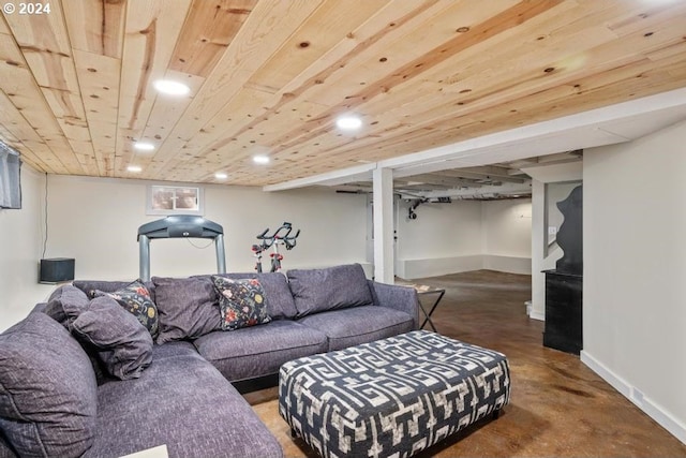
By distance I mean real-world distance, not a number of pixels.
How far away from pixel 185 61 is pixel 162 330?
6.35 feet

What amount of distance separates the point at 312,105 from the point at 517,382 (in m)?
2.70

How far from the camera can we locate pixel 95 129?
2.64m

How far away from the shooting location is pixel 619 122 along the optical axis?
2.23 meters

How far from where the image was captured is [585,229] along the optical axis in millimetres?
3359

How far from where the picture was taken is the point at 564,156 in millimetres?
4035

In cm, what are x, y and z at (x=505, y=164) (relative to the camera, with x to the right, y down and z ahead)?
(217, -86, 471)

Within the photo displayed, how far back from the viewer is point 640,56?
149 centimetres

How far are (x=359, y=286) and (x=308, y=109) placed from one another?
2.01 meters

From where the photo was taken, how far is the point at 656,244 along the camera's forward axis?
2.42 metres

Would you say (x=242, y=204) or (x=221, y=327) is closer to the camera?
(x=221, y=327)

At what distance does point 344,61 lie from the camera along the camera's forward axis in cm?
154

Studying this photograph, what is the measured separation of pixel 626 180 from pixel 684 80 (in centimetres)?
114

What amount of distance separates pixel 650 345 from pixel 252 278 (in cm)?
310

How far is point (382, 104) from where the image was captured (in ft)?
6.97

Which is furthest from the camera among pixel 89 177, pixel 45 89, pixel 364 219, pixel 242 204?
pixel 364 219

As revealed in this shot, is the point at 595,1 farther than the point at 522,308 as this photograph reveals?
No

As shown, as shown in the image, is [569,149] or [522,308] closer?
[569,149]

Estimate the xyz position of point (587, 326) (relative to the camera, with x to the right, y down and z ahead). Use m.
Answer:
(2.32, 0.92, 3.33)

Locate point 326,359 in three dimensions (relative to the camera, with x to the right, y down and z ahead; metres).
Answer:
(-0.11, 0.84, 2.25)

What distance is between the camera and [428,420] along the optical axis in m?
1.82

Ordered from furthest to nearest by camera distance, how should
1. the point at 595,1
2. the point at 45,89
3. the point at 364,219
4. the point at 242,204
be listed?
the point at 364,219 > the point at 242,204 > the point at 45,89 > the point at 595,1

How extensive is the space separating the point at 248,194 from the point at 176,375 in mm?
5191
